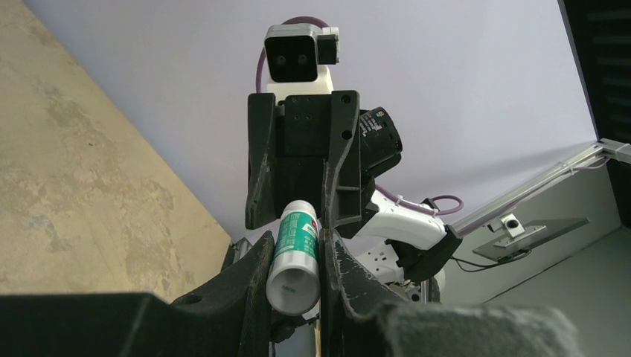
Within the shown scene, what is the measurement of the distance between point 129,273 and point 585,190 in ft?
11.215

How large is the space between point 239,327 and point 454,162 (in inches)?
33.21

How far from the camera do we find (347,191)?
24.7 centimetres

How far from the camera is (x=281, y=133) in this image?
0.887 feet

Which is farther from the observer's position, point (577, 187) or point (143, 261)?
point (577, 187)

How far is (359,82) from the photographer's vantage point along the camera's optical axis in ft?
2.394

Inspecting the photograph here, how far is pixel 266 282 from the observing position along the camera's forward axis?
84 mm

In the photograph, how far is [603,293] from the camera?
100.30 inches

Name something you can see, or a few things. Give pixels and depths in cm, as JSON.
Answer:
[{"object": "green-and-white glue stick", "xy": [296, 253], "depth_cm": 11.5}]

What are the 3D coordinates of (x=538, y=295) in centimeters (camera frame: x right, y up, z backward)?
(192.4, -100.9, -279.1)

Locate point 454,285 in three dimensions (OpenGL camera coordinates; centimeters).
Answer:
(127.2, -98.8, -302.3)

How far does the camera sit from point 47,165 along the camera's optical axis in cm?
45.1

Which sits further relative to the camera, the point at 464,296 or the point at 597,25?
the point at 464,296

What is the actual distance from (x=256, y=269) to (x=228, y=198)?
2.458 feet

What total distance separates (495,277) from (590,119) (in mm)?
2634

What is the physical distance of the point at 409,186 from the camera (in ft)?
2.719

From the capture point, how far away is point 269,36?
0.842 ft
